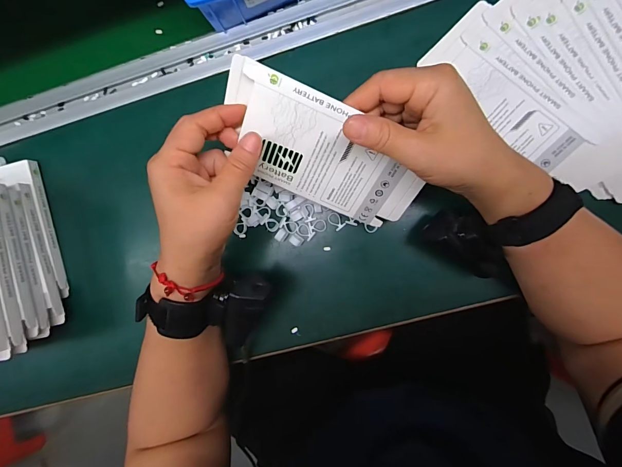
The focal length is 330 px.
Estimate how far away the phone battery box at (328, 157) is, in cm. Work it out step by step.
Opposite edges: (224, 97), (419, 191)
Actual span: about 17.6 cm
Span in the image = sqrt((419 - 224)^2 + (191 - 97)^2) = 216 px
Depth = focal length * actual span / span in the image = 330 * 17.6 / 216 = 26.9 cm
